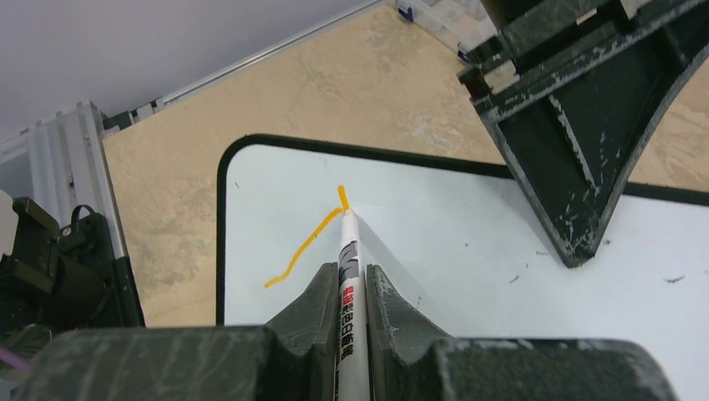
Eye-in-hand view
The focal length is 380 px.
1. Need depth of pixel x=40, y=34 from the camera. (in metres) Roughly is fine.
The depth is 0.45 metres.
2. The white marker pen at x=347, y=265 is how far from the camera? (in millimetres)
131 millimetres from the camera.
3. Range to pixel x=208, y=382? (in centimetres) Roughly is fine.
It's roughly 3 centimetres from the lens.
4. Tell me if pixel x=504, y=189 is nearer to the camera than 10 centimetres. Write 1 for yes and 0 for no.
0
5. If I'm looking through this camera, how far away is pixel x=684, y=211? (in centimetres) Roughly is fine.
That's 15 centimetres.
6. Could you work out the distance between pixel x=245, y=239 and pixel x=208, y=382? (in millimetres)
That's roughly 179 millimetres.
